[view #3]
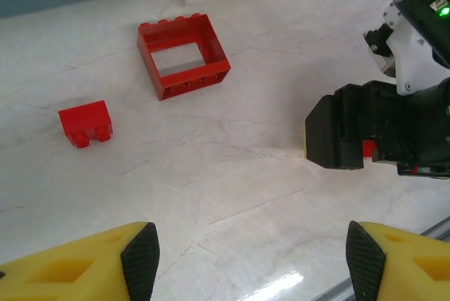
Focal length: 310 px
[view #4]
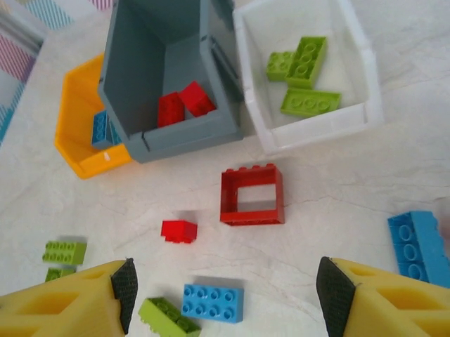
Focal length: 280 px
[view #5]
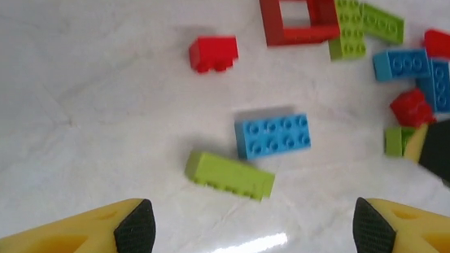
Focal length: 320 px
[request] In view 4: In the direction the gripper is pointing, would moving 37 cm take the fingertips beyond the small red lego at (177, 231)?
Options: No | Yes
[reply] Yes
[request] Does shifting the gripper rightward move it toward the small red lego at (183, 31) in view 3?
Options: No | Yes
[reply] No
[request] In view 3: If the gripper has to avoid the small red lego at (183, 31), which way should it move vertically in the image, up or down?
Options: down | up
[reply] down
